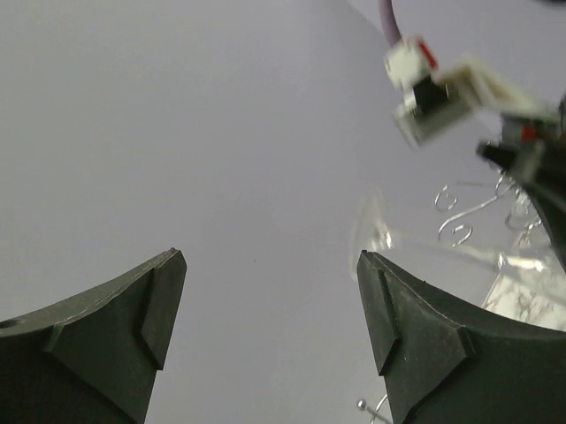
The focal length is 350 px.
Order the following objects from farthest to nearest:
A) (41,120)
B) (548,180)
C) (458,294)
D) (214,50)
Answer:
(458,294) > (214,50) > (41,120) > (548,180)

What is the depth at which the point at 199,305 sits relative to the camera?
26.87 inches

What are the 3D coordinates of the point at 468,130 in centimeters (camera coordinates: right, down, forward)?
(46.7, -22.1, 88.1)

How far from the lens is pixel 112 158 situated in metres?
0.672

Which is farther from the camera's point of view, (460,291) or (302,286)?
(460,291)

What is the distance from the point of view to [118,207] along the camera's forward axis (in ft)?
2.184

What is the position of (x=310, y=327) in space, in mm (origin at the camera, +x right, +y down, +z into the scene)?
(52, 233, 728)

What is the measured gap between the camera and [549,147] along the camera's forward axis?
0.471 ft

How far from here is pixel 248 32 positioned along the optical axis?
77.3 centimetres

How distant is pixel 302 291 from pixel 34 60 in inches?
27.32

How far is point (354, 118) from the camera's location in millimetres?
811

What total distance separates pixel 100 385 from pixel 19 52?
2.664 feet

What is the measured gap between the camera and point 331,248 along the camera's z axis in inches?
29.88

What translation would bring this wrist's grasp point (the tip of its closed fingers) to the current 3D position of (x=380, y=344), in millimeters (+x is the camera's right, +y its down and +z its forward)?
(39, 25, -30)

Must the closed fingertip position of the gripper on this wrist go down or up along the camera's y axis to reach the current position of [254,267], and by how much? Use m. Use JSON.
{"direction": "down", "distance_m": 0.086}

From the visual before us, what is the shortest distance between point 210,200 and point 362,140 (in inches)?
14.80

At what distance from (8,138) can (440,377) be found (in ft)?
2.603

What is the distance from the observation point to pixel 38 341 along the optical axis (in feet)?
0.205

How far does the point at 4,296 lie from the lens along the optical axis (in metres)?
0.603

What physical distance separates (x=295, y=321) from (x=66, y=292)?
0.438 metres

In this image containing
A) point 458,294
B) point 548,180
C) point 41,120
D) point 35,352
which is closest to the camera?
point 35,352

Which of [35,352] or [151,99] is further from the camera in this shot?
[151,99]

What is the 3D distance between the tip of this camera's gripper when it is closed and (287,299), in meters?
0.595

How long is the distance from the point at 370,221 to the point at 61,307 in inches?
29.33

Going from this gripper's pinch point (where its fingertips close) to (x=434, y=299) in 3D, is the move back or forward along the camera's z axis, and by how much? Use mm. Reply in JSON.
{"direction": "back", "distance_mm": 58}

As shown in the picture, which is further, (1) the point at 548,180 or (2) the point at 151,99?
(2) the point at 151,99

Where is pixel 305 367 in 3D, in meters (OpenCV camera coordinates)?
(0.041, 0.312, 0.716)
